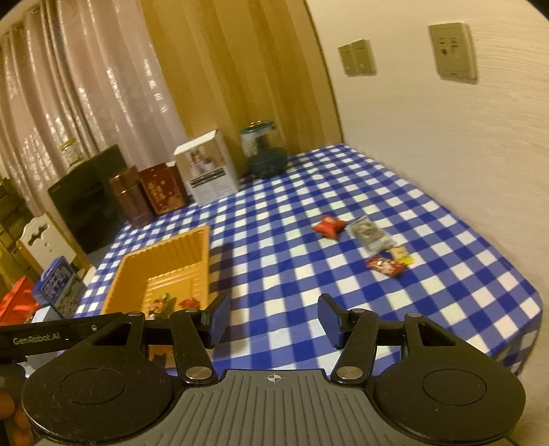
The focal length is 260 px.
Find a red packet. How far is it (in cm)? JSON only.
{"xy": [330, 226], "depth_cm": 44.0}
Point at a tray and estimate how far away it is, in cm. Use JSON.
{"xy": [174, 265], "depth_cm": 51.7}
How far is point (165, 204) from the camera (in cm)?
77.3
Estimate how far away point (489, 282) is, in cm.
25.7
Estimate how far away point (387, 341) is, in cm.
8.3
